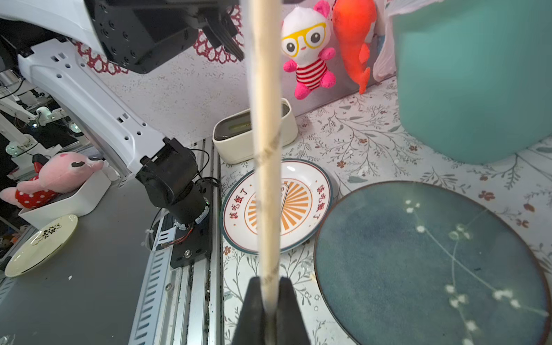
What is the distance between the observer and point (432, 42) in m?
0.301

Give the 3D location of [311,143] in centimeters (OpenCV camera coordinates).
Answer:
(8.0, -6.3, 53.3)

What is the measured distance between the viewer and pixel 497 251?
0.257 metres

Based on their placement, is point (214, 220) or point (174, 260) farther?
point (214, 220)

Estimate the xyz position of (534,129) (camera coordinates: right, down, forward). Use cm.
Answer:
(35.5, -5.6, 32.7)

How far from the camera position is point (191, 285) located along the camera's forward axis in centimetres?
36.9

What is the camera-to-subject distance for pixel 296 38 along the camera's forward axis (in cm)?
52.3

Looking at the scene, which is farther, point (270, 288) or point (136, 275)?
point (136, 275)

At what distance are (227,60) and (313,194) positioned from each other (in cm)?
42.6

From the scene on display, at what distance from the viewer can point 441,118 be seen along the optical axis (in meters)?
0.355

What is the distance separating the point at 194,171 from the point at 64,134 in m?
0.999

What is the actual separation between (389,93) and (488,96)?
1.013 ft

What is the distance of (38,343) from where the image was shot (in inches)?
14.55

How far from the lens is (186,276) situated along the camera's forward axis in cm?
37.5

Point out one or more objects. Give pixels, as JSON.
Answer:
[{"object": "disposable chopsticks", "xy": [266, 99]}]

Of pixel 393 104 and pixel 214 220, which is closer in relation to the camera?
pixel 214 220

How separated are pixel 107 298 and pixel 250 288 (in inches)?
17.07

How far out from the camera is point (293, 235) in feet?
1.178
